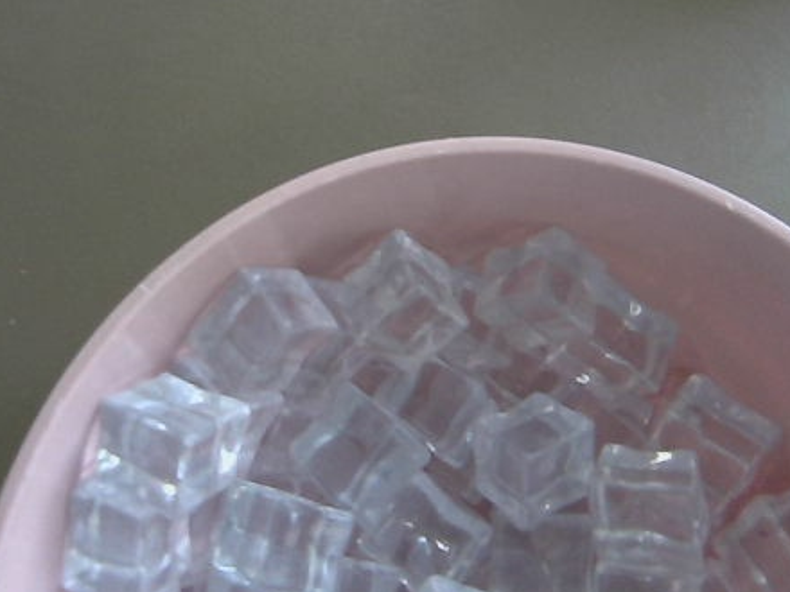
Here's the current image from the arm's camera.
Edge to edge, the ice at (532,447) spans 3.1 cm.
